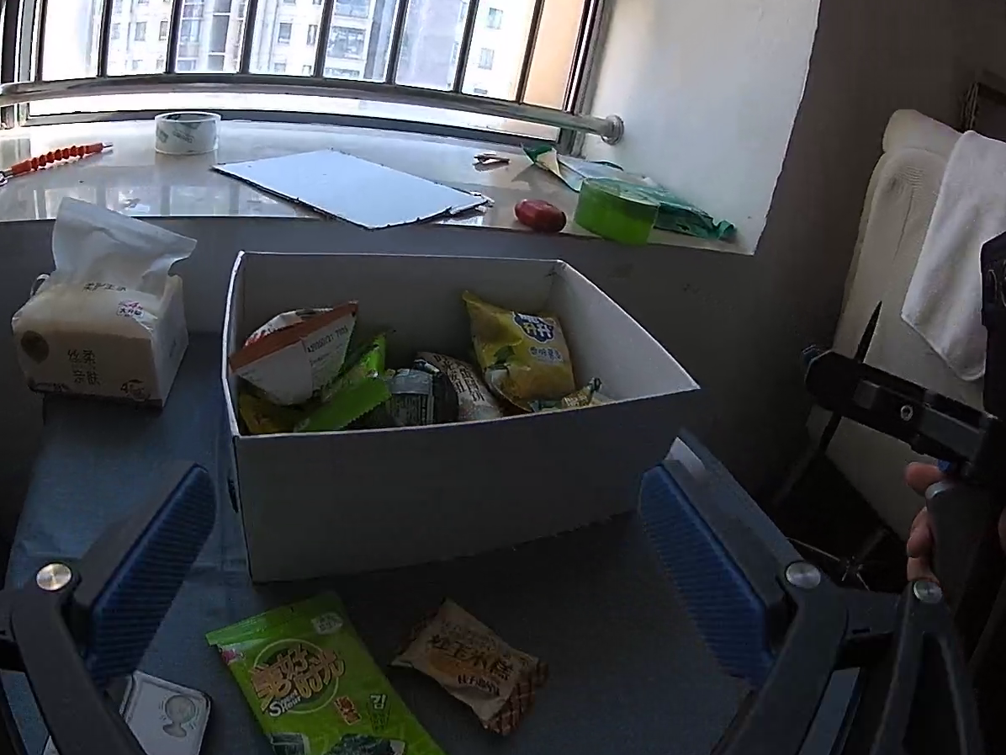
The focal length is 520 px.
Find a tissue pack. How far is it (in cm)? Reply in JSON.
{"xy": [101, 321], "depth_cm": 33.0}
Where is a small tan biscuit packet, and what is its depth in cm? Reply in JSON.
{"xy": [470, 663], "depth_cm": 22.4}
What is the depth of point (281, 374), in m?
0.293
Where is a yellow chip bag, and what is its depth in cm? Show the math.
Pixel: (520, 351)
Opposite edges: (474, 355), (563, 333)
Apparent size = sqrt((563 - 474)^2 + (355 - 333)^2) = 92 px
Physical size ≈ 7.9 cm
Depth = focal length * physical size / apparent size = 520 * 7.9 / 92 = 44.7 cm
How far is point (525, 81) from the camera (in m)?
0.902
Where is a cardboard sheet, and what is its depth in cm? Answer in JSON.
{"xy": [349, 187], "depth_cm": 55.3}
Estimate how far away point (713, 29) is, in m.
0.710
